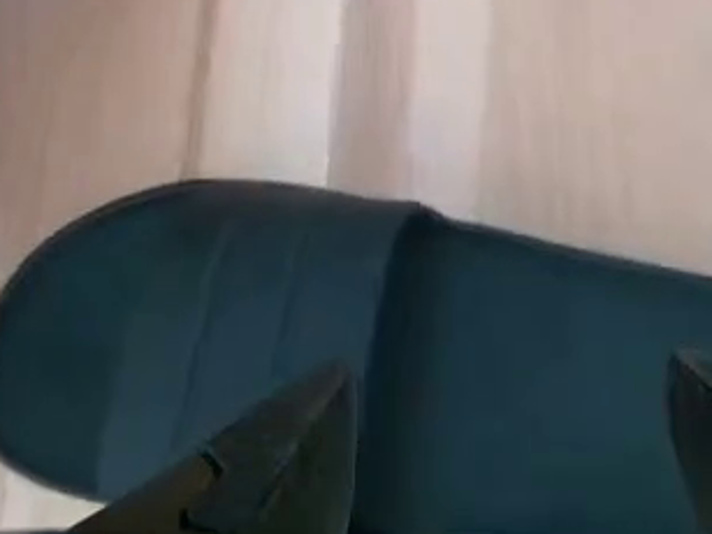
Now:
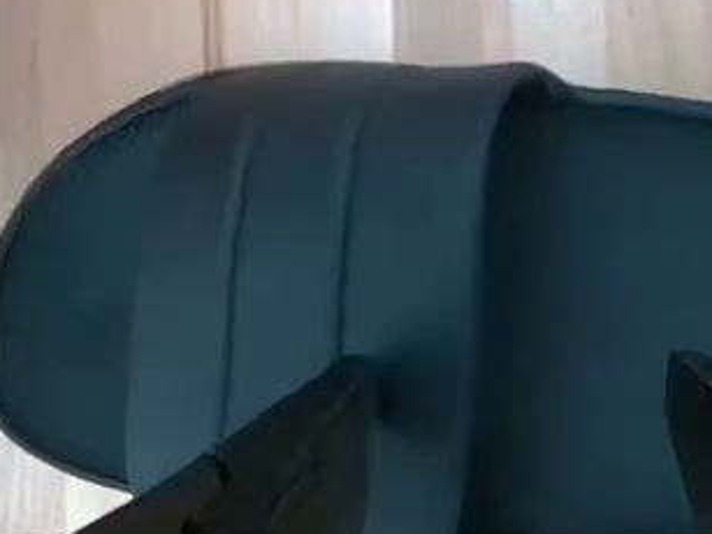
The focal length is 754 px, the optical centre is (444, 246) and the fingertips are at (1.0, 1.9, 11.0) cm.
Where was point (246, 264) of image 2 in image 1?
[216, 321]
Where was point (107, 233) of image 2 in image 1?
[94, 288]
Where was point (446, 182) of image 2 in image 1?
[358, 271]
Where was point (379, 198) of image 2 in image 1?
[312, 278]
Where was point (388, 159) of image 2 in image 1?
[321, 253]
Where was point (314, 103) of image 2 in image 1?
[279, 210]
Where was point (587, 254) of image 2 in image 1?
[448, 333]
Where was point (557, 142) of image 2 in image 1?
[438, 255]
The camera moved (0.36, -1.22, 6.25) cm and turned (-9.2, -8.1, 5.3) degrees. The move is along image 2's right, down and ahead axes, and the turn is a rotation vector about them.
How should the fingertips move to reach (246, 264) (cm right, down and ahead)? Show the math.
Match in image 1: (216, 321)
Lens distortion: small
Without the rotation = (216, 321) rotated by (9.2, 8.1, -5.3) degrees = (331, 214)
Shift in x = 331 - 246 = 85 px
Pixels from centre = 331 - 444 = -113 px
Depth = (focal length · move right - pixels from centre · move ahead) / shift = (754 · 0.36 - (-113) · 6.25) / 85 = (271.44 - (-706.25)) / 85 = 977.69 / 85 = 11.5 cm
Right of the camera = (x - centre x) · depth / focal length = (246 - 444) · 11.5 / 754 = -3.0 cm
Down from the camera = (y - centre y) · depth / focal length = (264 - 246) · 11.5 / 754 = 0.3 cm
From the fingertips = (right, down, depth) - fingertips = (-3.0, 0.3, 11.5) - (1.0, 1.9, 11.0) = (-4.0, -1.6, 0.5) cm
Would the fingertips close on that exact spot? maybe
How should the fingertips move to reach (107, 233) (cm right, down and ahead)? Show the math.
Match in image 1: (94, 288)
Lens distortion: small
Without the rotation = (94, 288) rotated by (9.2, 8.1, -5.3) degrees = (216, 193)
Shift in x = 216 - 107 = 109 px
Pixels from centre = 216 - 444 = -228 px
Depth = (focal length · move right - pixels from centre · move ahead) / shift = (754 · 0.36 - (-228) · 6.25) / 109 = (271.44 - (-1425)) / 109 = 1696.44 / 109 = 15.6 cm
Right of the camera = (x - centre x) · depth / focal length = (107 - 444) · 15.6 / 754 = -7.0 cm
Down from the camera = (y - centre y) · depth / focal length = (233 - 246) · 15.6 / 754 = -0.3 cm
From the fingertips = (right, down, depth) - fingertips = (-7.0, -0.3, 15.6) - (1.0, 1.9, 11.0) = (-8.0, -2.2, 4.6) cm
Would the fingertips close on that exact spot? no
